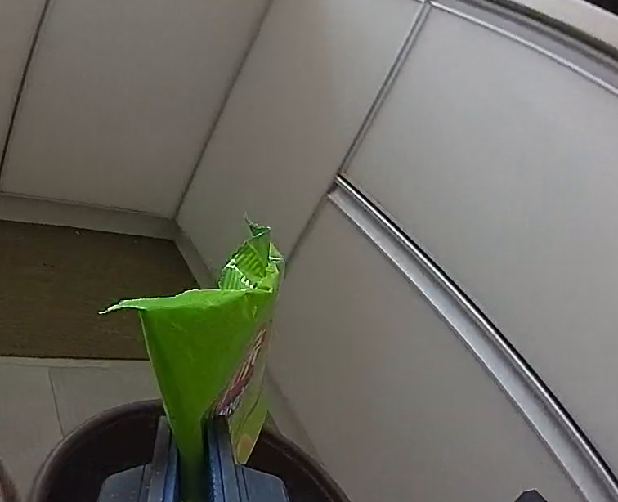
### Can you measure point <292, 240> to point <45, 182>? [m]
0.521 meters

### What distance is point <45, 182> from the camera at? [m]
0.910 meters

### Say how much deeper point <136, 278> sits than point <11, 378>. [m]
0.376 meters

